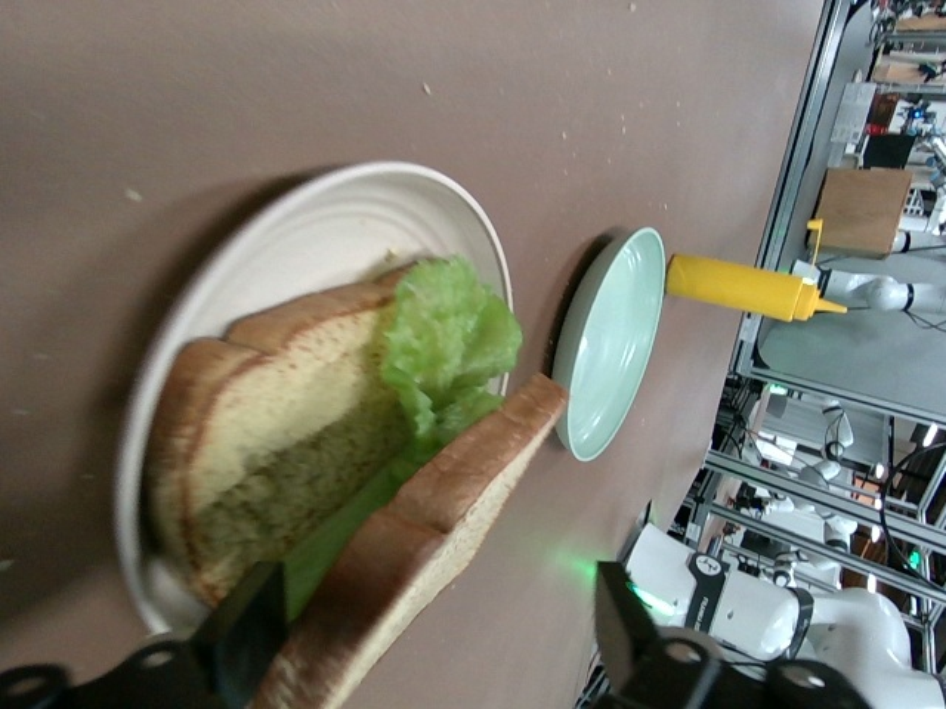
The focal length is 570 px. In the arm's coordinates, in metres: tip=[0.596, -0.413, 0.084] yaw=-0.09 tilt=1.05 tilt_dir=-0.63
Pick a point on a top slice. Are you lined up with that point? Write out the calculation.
Top slice: at (429, 570)
Spot straight below the gripper: (274, 483)
Offset right in the picture ~ -0.002 m
Offset up in the picture ~ 0.005 m (measured in the arm's xy plane; from this camera angle, the point appears below the landing spot)
Picture right, in the arm's axes = (cos(yaw), sin(yaw)) = (cos(-0.09), sin(-0.09)) = (0.996, -0.090)
Picture up, in the arm's axes = (-sin(yaw), cos(yaw)) = (0.090, 0.996)
Move = offset right * picture right + offset up * picture up = -0.002 * (0.996, -0.090) + 0.005 * (0.090, 0.996) = (-0.002, 0.005) m
Goal = tip + move = (0.596, -0.413) + (-0.002, 0.005) = (0.594, -0.408) m
Length of the move = sqrt((-0.002)**2 + 0.005**2) = 0.005 m
Lined up (within 0.02 m)? 0.005 < 0.02, so yes
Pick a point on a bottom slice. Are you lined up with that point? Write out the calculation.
Bottom slice: at (275, 442)
Spot straight below the gripper: (274, 483)
Offset right in the picture ~ 0.005 m
Offset up in the picture ~ 0.015 m
Picture right, in the arm's axes = (cos(yaw), sin(yaw)) = (cos(-0.09), sin(-0.09)) = (0.996, -0.090)
Picture up, in the arm's axes = (-sin(yaw), cos(yaw)) = (0.090, 0.996)
Move = offset right * picture right + offset up * picture up = 0.005 * (0.996, -0.090) + 0.015 * (0.090, 0.996) = (0.006, 0.014) m
Goal = tip + move = (0.596, -0.413) + (0.006, 0.014) = (0.602, -0.399) m
Length of the move = sqrt(0.006**2 + 0.014**2) = 0.015 m
Lined up (within 0.02 m)? 0.015 < 0.02, so yes
